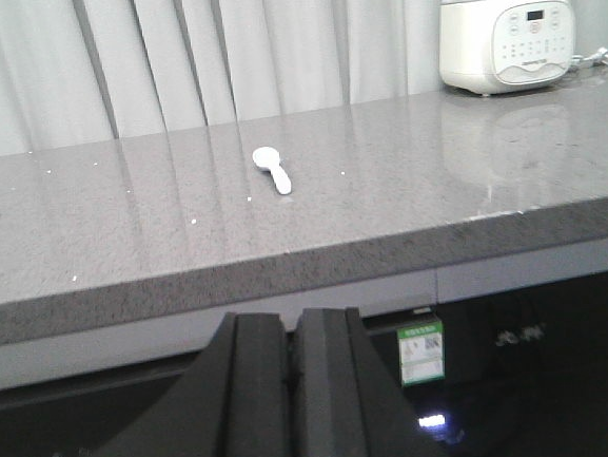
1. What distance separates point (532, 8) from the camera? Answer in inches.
34.4 inches
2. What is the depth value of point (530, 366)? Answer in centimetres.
57.3 centimetres
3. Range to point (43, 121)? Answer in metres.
1.024 metres
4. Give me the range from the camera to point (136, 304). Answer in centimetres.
46.3 centimetres
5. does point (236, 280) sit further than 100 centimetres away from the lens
No
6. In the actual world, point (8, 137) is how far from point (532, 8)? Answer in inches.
38.7 inches
